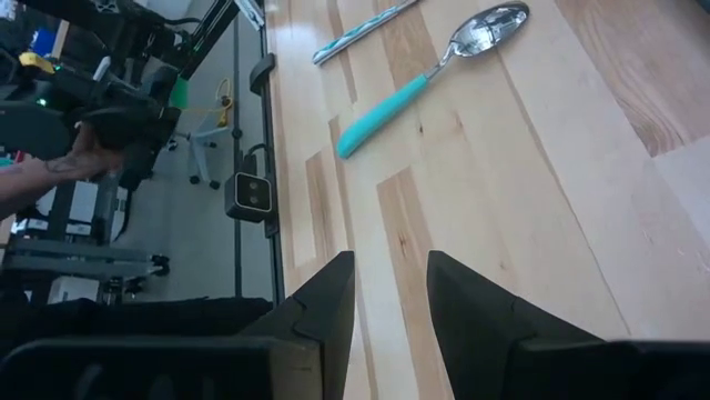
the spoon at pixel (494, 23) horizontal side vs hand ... Right
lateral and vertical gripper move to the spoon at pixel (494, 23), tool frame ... Right by 8.9 cm, up by 8.6 cm
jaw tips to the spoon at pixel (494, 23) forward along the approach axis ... 19.4 cm
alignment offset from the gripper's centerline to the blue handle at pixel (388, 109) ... Right by 1.7 cm, up by 2.2 cm
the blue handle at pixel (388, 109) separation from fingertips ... 22.3 cm
